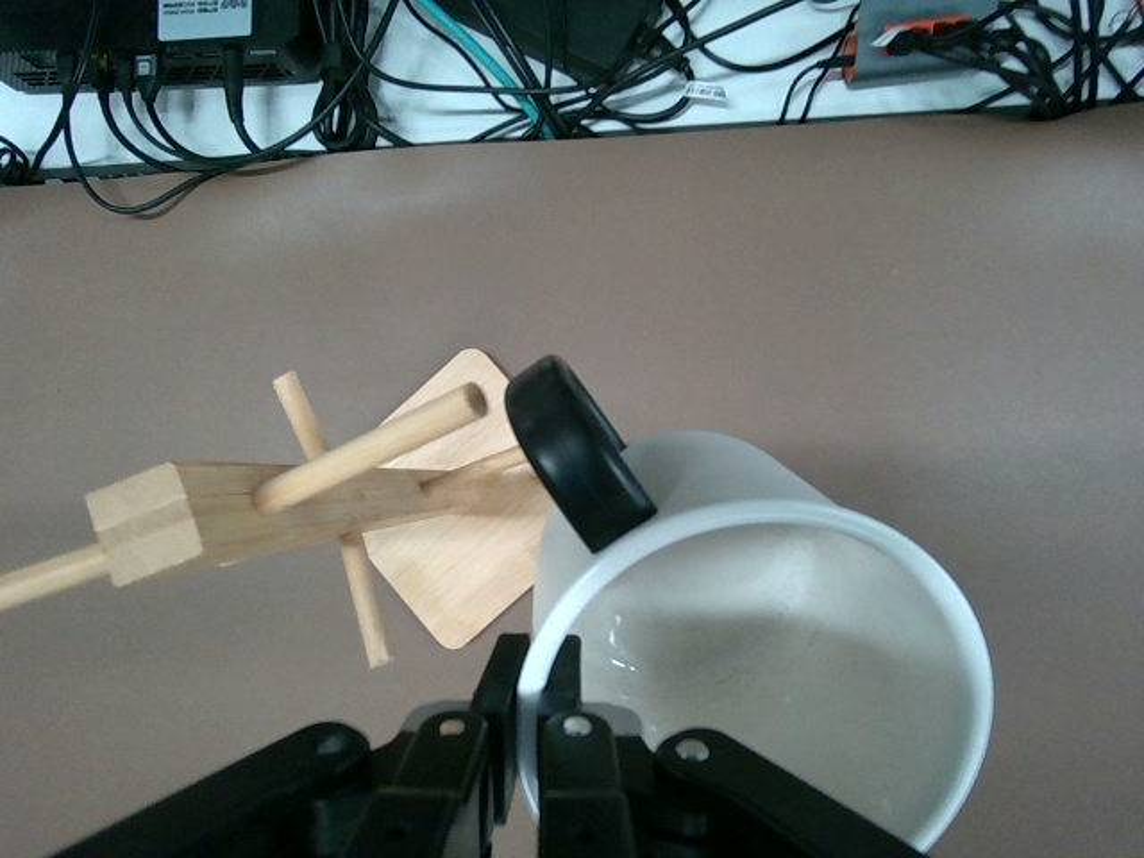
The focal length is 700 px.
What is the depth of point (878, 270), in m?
0.489
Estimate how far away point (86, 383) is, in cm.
52.7
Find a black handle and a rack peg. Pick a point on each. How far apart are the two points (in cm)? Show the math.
Black handle: at (576, 451), depth ≈ 12.3 cm
Rack peg: at (501, 462), depth ≈ 46.3 cm
Offset in the image plane ≈ 5.3 cm
Depth offset = 46.3 - 12.3 = 34.0 cm
Distance = sqrt(offset in the image plane^2 + depth offset^2) = sqrt(5.3^2 + 34.0^2) = 34.4 cm
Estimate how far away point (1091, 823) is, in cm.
45.8
